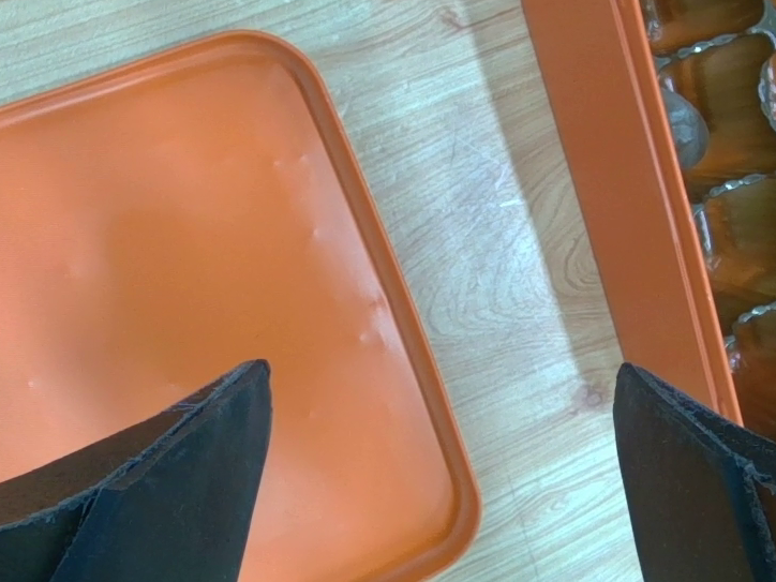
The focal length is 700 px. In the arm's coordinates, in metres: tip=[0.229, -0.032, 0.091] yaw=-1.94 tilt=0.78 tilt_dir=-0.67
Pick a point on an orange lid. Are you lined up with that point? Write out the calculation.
Orange lid: pixel (41, 306)
Going straight down, the gripper lands at: (373, 321)
Gap right in the picture ≈ -0.097 m
Gap up in the picture ≈ 0.009 m
Picture right, in the arm's axes = (cos(yaw), sin(yaw)) = (cos(-1.94), sin(-1.94)) = (-0.361, -0.933)
Picture up, in the arm's axes = (-sin(yaw), cos(yaw)) = (0.933, -0.361)
Move = gap right × picture right + gap up × picture up = -0.097 × (-0.361, -0.933) + 0.009 × (0.933, -0.361) = (0.043, 0.087) m
Goal = tip + move = (0.229, -0.032) + (0.043, 0.087) = (0.272, 0.055) m
Distance to move = √(0.043² + 0.087²) = 0.097 m
Lined up (within 0.02 m)? 0.097 ≥ 0.02, so no
